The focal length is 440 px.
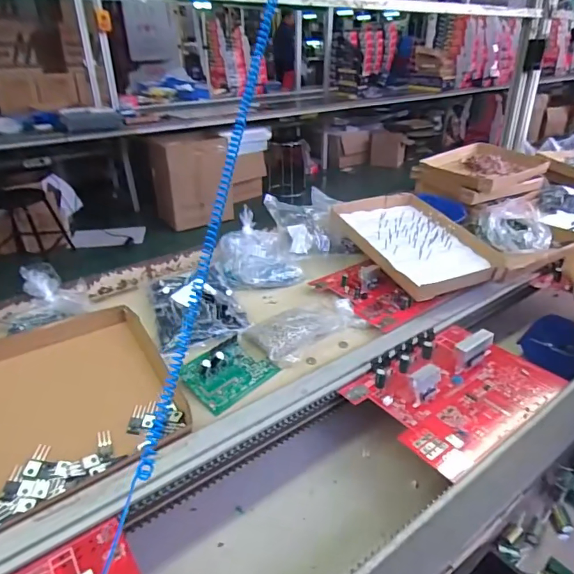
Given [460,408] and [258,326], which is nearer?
[460,408]

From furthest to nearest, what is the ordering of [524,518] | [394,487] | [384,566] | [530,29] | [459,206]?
[530,29] > [459,206] > [394,487] > [524,518] > [384,566]

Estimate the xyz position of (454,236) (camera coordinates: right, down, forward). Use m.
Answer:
(0.368, -0.111, 0.972)

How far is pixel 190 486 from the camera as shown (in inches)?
21.48

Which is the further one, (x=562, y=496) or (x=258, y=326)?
(x=258, y=326)

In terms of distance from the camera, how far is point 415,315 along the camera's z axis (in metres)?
0.813

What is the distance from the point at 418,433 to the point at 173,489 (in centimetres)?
31.9

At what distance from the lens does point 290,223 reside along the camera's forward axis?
107.4 centimetres

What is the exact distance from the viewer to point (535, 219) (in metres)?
1.129

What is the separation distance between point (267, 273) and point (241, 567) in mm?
515

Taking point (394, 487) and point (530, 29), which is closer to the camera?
point (394, 487)

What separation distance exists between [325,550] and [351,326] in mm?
360

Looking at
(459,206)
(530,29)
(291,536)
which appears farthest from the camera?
(530,29)

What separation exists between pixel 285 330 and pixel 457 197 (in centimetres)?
71.2

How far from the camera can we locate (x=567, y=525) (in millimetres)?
510

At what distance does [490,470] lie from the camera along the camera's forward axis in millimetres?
518

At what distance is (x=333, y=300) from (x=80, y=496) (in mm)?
518

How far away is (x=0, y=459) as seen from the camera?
73.0cm

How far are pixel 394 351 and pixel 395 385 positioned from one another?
0.065 m

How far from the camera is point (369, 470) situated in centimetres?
66.6

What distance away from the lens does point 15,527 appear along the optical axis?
472mm

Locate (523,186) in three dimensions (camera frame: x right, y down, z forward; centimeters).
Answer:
(71.3, -30.1, 132.8)

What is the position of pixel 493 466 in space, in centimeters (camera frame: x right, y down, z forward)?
(24.5, 21.3, 52.4)
